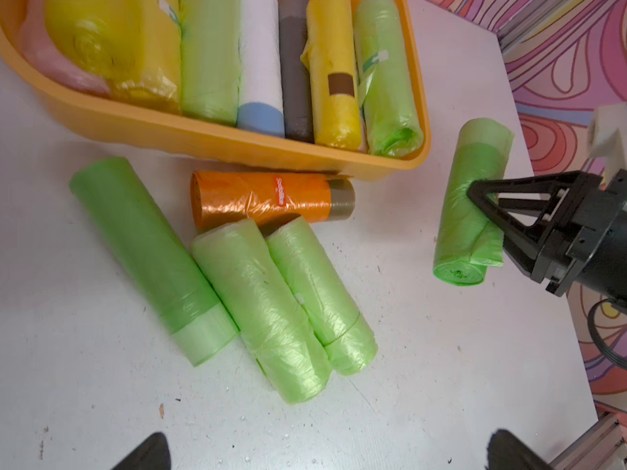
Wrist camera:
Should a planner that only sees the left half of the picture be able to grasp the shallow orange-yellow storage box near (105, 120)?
yes
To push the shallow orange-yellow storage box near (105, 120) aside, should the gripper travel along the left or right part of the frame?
left
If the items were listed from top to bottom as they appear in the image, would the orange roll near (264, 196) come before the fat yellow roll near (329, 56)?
no
